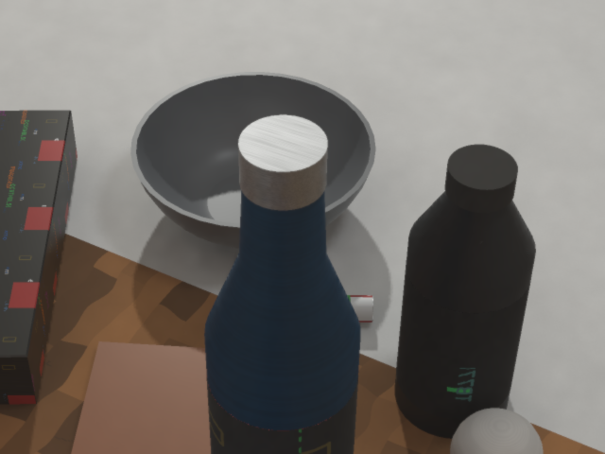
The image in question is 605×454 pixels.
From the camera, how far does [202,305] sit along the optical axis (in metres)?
0.70

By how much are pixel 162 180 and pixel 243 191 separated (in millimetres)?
307

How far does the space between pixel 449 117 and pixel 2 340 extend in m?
0.33

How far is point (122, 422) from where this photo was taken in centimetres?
63.4

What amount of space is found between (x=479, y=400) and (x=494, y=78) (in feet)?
0.98

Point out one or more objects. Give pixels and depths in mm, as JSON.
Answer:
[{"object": "bottle", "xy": [464, 294], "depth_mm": 568}]

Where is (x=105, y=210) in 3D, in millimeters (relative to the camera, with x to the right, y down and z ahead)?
(-114, -10, 755)

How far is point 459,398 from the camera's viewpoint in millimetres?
615

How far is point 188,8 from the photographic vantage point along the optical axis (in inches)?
35.75

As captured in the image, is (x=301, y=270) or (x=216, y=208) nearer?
(x=301, y=270)

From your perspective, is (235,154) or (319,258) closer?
(319,258)

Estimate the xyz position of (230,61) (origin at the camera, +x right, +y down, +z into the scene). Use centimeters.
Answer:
(-4.8, -10.9, 86.3)

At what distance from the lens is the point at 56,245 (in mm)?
709

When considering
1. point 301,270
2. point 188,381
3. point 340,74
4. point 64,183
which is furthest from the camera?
point 340,74

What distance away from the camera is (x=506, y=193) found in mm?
550

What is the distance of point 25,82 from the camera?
84.4cm

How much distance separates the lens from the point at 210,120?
0.78 m

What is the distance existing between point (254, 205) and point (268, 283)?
0.03m
